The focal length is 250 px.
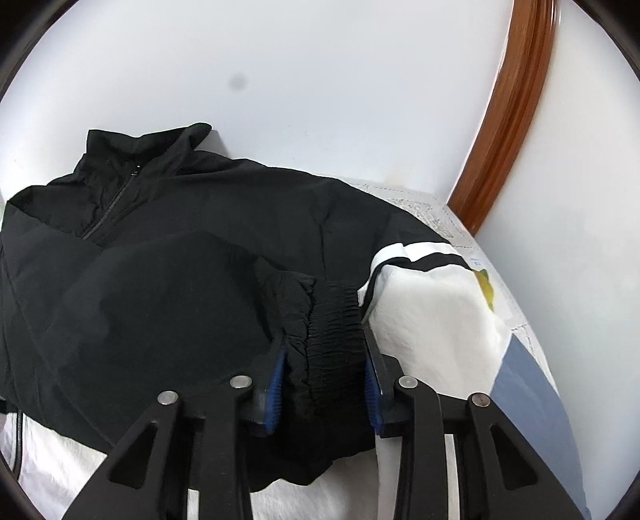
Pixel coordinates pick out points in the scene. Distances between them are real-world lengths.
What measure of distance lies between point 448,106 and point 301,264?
0.33m

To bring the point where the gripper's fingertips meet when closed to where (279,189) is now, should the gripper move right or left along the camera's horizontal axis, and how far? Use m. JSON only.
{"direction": "left", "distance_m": 0.046}

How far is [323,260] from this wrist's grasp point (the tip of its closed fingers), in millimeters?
88

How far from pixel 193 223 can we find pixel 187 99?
0.642 feet

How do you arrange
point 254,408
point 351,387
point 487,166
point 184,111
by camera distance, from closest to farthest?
point 254,408, point 351,387, point 184,111, point 487,166

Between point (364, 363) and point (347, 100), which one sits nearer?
point (364, 363)

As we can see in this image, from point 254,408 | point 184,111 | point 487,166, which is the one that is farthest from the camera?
point 487,166

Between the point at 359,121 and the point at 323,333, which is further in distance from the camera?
the point at 359,121

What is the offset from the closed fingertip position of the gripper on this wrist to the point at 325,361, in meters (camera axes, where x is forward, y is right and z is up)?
(-0.031, 0.000, 0.000)

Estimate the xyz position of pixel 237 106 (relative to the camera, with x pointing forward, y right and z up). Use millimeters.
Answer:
(255, -112, 218)

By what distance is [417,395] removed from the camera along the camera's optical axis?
7.0 cm

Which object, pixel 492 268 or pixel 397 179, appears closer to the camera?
pixel 492 268

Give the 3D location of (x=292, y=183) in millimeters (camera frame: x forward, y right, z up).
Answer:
(252, -33, 95)

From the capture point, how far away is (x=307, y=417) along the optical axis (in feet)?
0.29

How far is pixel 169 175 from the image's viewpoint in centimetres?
23.1

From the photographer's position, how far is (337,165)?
1.137 feet

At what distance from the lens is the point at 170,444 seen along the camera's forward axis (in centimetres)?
4.6

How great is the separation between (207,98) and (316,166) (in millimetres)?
190

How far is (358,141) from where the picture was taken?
0.32m

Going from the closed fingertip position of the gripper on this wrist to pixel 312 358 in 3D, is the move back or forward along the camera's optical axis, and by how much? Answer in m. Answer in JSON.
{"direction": "back", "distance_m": 0.030}

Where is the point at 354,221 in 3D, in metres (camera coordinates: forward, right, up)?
(0.229, 0.030, 0.049)

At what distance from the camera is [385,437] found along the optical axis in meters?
0.07

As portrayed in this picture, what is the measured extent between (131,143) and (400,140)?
383 millimetres

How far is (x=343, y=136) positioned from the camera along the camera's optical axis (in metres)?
0.31

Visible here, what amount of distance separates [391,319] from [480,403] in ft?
0.27

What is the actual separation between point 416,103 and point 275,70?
7.86 inches

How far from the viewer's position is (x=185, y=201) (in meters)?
0.21
